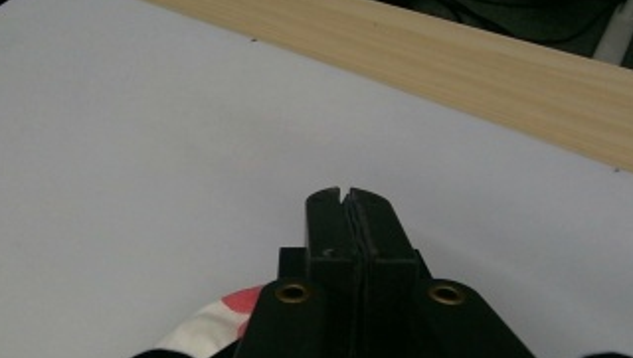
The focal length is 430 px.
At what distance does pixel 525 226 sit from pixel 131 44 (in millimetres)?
248

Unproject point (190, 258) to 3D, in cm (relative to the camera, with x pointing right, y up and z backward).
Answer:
(-5.3, -3.3, -17.7)

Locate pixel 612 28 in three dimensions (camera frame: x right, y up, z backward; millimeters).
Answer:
(797, 405, -1198)

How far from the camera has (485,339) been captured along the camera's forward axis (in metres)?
0.061

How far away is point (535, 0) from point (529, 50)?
50.19 inches

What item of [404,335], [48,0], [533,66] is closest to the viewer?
[404,335]

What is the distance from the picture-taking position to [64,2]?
310mm

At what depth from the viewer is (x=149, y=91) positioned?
0.243 metres

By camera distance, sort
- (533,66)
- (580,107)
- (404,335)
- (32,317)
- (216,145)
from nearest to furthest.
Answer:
(404,335) → (32,317) → (216,145) → (580,107) → (533,66)

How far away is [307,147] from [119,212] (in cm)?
9.3

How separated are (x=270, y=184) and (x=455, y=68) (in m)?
0.145

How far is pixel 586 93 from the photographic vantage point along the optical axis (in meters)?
0.245

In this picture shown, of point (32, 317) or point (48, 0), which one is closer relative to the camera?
point (32, 317)

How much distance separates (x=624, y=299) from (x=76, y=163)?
0.246 m

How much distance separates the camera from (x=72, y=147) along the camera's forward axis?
0.728 feet

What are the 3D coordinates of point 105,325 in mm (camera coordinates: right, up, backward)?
(-82, -57, -162)

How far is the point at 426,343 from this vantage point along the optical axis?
0.212 ft

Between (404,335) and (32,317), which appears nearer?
(404,335)

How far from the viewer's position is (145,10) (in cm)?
29.4

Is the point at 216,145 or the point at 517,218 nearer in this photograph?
the point at 517,218

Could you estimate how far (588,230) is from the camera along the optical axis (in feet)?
0.561

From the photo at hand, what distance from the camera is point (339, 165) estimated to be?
0.658 ft

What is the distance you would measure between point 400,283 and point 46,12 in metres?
0.339
